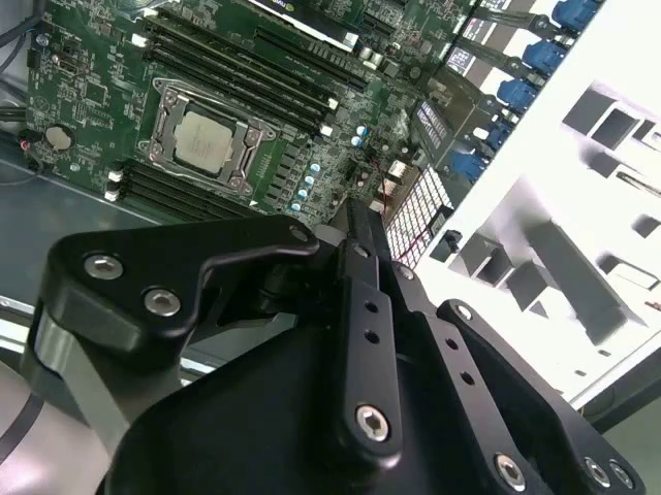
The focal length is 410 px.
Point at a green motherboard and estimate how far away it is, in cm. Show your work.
Location: (187, 110)
Opposite edges: (27, 113), (411, 113)
Size in pixels = 411 - 27 = 384 px
Actual size ~ 31.6 cm
Depth = focal length * actual size / size in pixels = 410 * 31.6 / 384 = 33.7 cm
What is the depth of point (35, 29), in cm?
30.0
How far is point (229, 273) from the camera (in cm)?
9.6
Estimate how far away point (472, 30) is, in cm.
27.9
